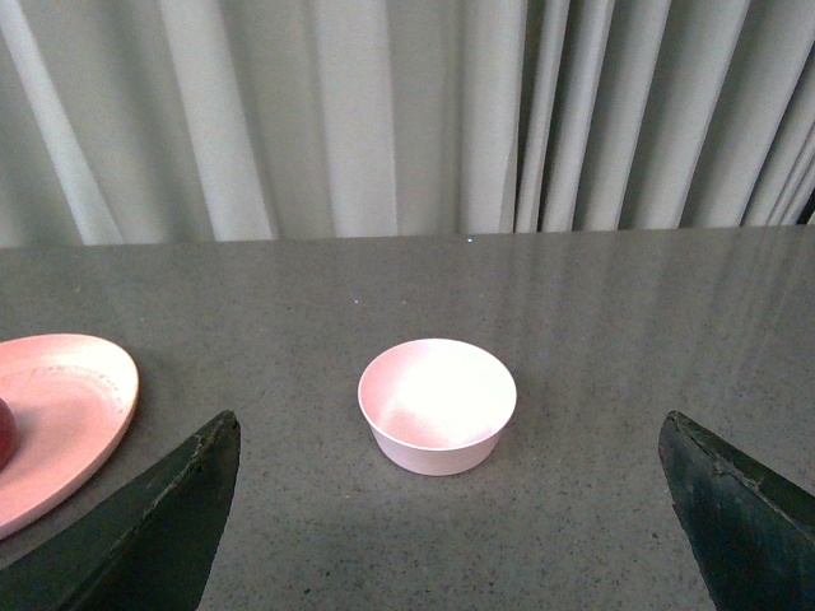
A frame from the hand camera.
What distance separates the bowl near (436, 405) from the camera? Use a full sentence. Answer: The camera sees the bowl near (436, 405) at a depth of 43 centimetres.
